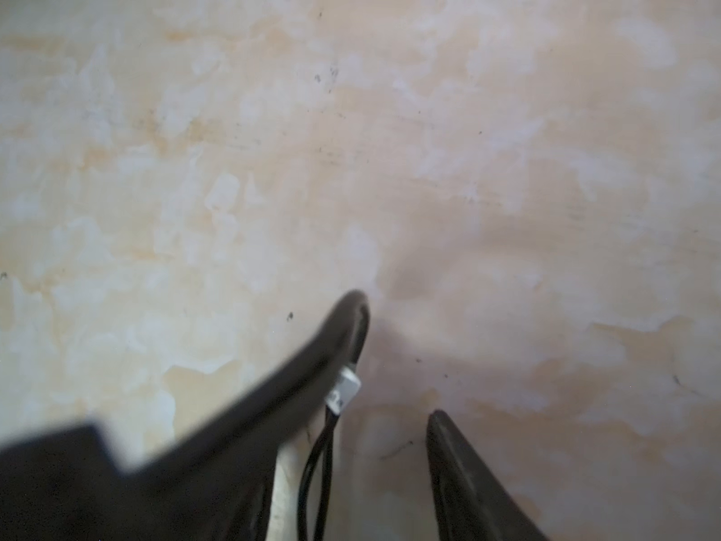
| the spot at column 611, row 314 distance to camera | 10.2 cm |
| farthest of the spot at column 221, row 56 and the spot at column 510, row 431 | the spot at column 221, row 56 |
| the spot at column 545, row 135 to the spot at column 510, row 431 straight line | 9.9 cm |
